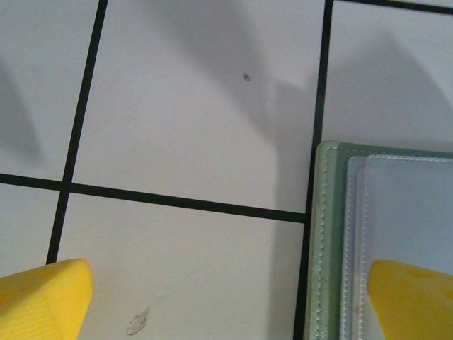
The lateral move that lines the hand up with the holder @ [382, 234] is 62 mm right.
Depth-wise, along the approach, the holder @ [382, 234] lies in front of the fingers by 21 mm.
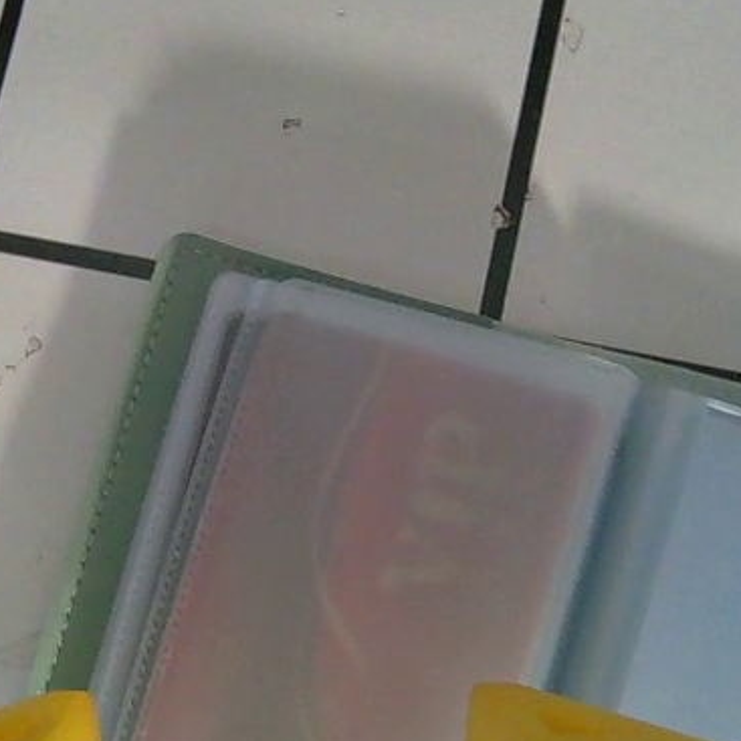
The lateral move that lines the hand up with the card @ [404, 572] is 20 mm right.
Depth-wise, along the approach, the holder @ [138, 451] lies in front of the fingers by 59 mm.
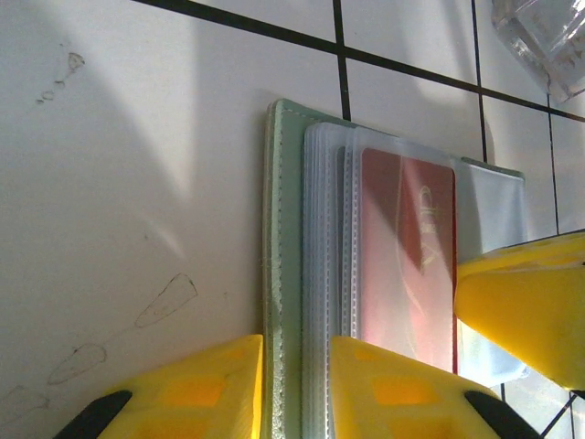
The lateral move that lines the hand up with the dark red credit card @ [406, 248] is 35 mm right.
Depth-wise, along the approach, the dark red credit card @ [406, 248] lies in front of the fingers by 29 mm.
